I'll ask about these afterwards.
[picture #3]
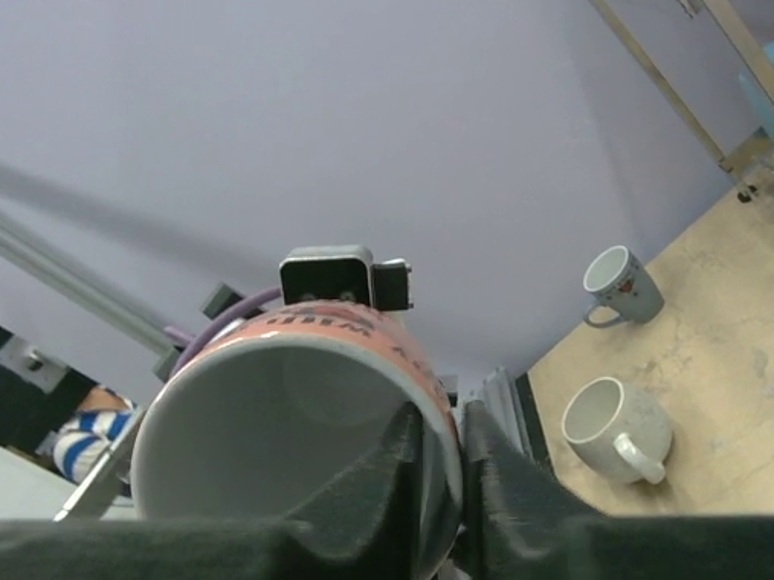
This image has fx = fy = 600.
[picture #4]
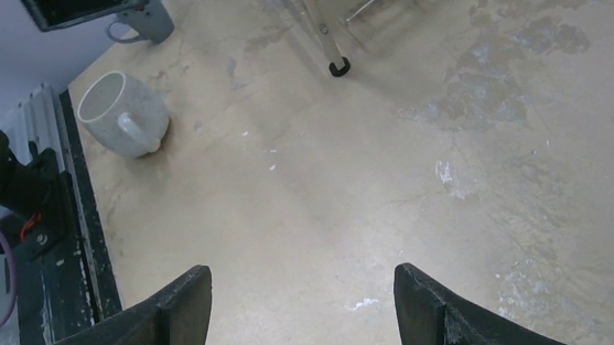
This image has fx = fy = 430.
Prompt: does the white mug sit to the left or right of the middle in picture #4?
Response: Left

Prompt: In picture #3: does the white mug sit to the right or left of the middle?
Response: Right

